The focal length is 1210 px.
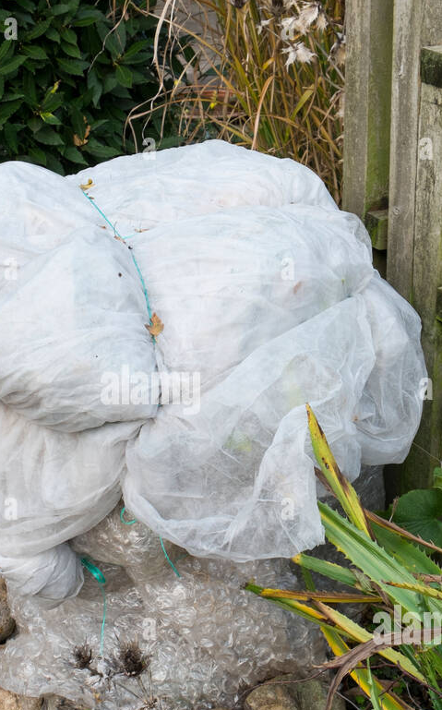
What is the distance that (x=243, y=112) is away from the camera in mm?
3674

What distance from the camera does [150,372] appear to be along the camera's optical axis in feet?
8.46

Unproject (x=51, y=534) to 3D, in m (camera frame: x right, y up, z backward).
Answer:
(-0.38, -0.40, -2.69)

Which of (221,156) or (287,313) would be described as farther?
(221,156)

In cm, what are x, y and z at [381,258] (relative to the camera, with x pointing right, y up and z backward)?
(43, 25, -327)

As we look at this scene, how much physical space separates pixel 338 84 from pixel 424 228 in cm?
64

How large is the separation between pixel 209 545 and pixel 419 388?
26.3 inches

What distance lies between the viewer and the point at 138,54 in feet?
13.7

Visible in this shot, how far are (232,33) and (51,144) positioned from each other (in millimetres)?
910

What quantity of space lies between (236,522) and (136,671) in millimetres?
534

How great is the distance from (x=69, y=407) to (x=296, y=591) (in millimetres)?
627

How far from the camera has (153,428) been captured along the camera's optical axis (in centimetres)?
259

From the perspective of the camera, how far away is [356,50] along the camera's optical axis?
3.12m

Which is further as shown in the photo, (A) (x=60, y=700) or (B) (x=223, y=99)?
(B) (x=223, y=99)

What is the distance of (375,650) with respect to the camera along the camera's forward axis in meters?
2.20

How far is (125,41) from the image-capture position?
4.15 m

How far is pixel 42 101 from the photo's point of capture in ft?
13.4

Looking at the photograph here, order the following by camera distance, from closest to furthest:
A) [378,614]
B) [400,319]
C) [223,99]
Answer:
1. [378,614]
2. [400,319]
3. [223,99]

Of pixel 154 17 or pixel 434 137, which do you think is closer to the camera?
pixel 434 137

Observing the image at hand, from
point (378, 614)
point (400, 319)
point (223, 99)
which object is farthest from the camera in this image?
point (223, 99)

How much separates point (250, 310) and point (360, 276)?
14.7 inches

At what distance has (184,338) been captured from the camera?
2.62m

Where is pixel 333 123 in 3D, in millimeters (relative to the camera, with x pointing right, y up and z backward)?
(317, 654, -3496)
